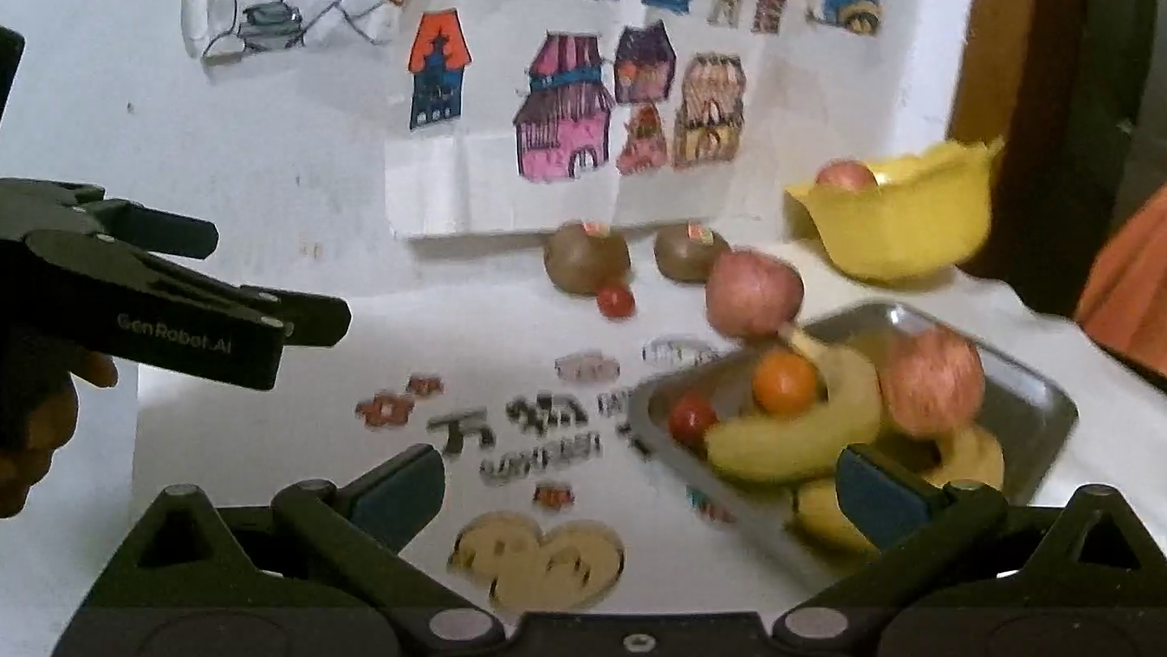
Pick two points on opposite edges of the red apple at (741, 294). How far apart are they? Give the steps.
Actual size ~ 6.7 cm
Edge pixels: (706, 283), (800, 312)
Size in pixels = sqrt((800 - 706)**2 + (312 - 283)**2) = 98 px
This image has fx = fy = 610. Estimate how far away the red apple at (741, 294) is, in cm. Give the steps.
Depth = focal length * actual size / size in pixels = 610 * 6.7 / 98 = 41.7 cm
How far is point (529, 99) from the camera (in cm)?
41.3
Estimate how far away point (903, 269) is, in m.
0.504
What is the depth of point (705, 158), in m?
0.523
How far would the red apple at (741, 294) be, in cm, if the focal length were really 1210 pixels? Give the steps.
Depth = focal length * actual size / size in pixels = 1210 * 6.7 / 98 = 82.7 cm
